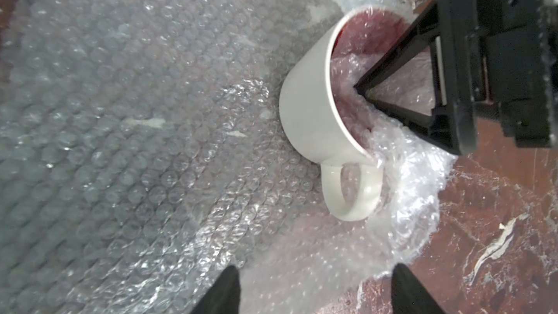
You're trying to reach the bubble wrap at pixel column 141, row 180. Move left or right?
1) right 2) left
2)
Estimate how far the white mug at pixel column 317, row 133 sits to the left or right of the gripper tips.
Right 0.002 metres
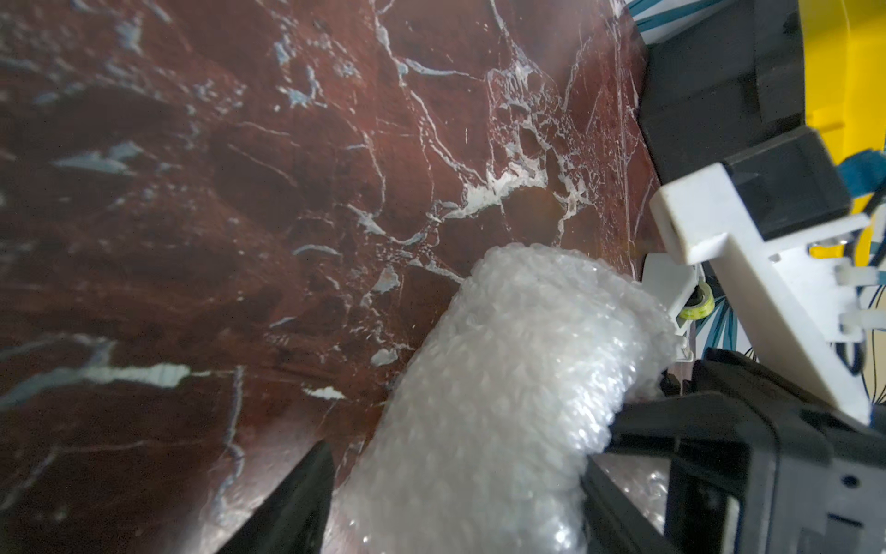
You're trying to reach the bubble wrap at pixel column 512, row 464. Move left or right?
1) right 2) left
1)
